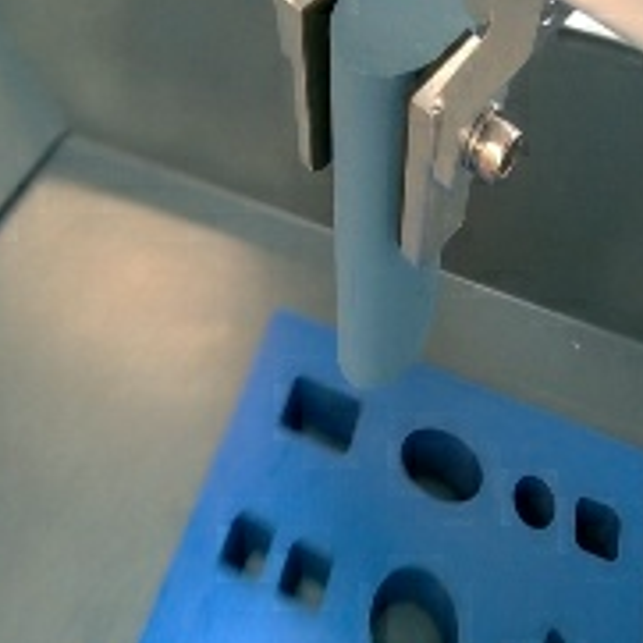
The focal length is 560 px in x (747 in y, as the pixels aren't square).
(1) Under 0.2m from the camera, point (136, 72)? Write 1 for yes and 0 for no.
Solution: 0
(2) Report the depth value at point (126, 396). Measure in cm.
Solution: 38.6cm
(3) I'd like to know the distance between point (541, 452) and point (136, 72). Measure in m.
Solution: 0.363m
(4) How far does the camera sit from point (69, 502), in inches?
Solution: 13.9in
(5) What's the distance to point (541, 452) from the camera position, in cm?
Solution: 30.4cm
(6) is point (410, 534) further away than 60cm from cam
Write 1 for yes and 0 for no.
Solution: 0
